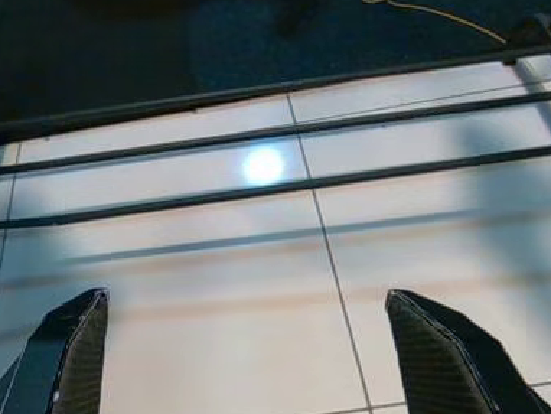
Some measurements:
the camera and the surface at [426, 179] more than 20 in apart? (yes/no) Yes
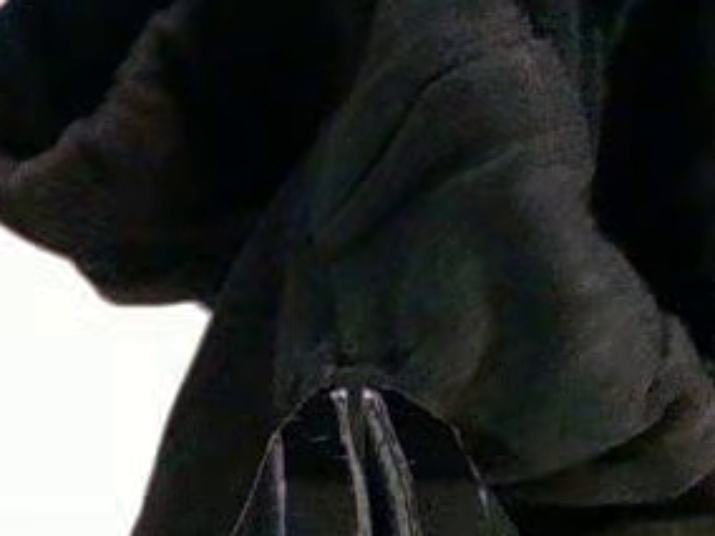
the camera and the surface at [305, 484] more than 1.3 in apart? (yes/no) Yes
